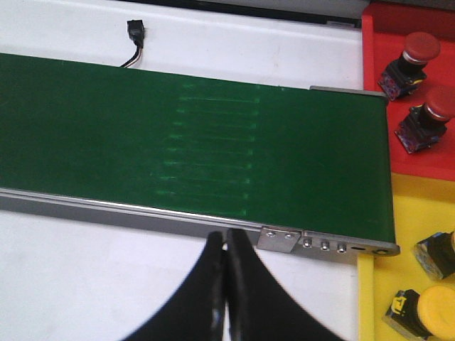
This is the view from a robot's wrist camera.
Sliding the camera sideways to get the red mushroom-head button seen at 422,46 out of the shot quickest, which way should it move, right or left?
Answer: Left
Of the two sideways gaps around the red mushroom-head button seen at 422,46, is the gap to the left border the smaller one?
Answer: No
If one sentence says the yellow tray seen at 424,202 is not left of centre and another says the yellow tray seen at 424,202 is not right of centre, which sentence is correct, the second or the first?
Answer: The first
